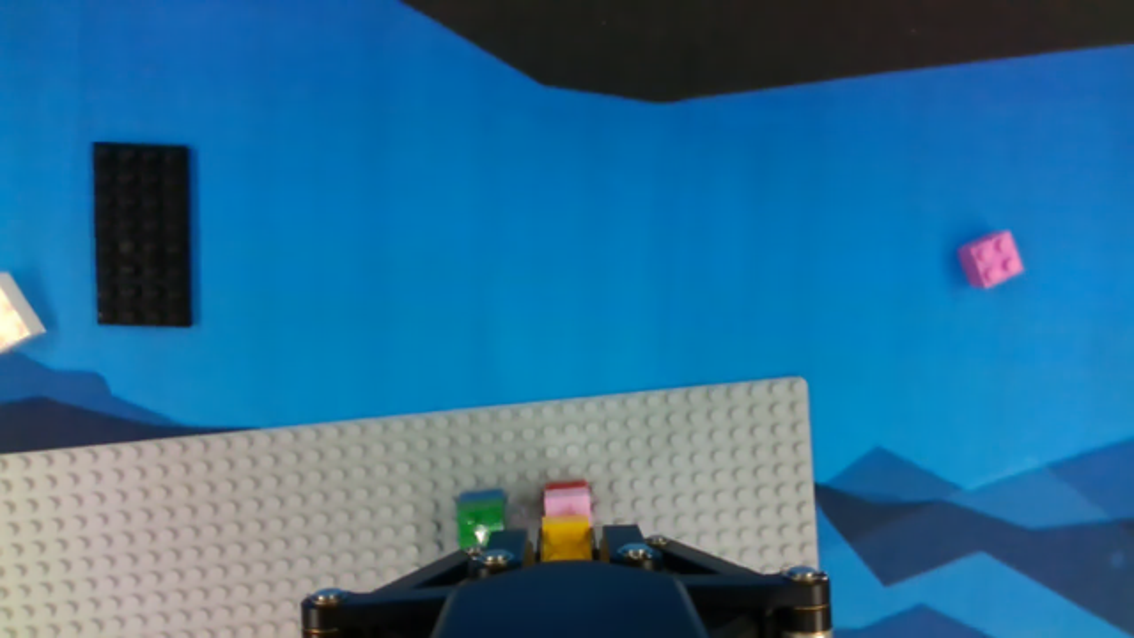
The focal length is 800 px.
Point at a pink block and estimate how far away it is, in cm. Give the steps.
Location: (989, 261)
Edge pixels: (981, 238), (1001, 282)
Size in the image = sqrt((1001 - 981)**2 + (282 - 238)**2) = 48 px
Physical size ~ 1.8 cm
Depth = focal length * physical size / size in the image = 800 * 1.8 / 48 = 30.0 cm
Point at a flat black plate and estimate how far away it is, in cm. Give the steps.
Location: (144, 234)
Edge pixels: (142, 144), (142, 325)
Size in the image = 325 - 144 = 181 px
Physical size ~ 6.3 cm
Depth = focal length * physical size / size in the image = 800 * 6.3 / 181 = 27.8 cm
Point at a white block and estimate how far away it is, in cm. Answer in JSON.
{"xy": [15, 311], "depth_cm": 27.6}
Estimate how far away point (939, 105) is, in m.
0.30
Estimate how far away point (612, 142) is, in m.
0.29
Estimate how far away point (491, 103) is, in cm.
28.9
